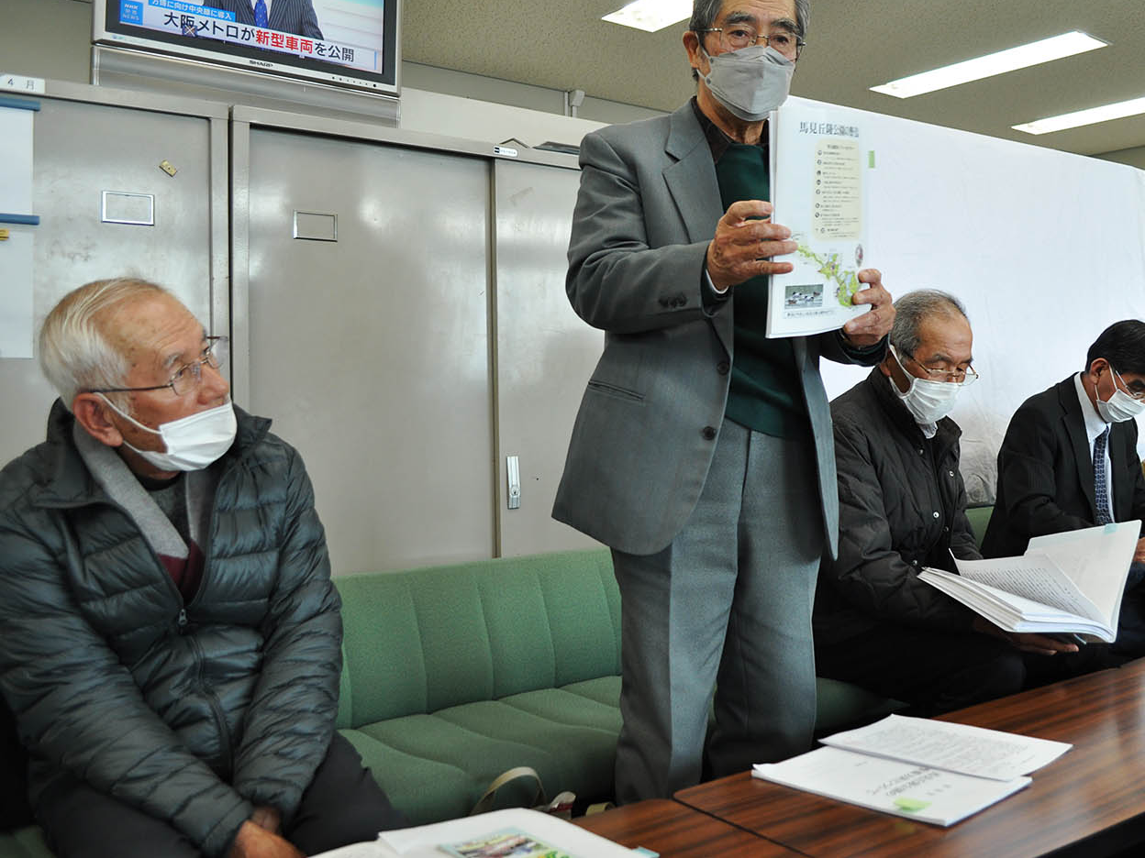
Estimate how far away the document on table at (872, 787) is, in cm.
118.5
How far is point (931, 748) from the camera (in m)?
1.330
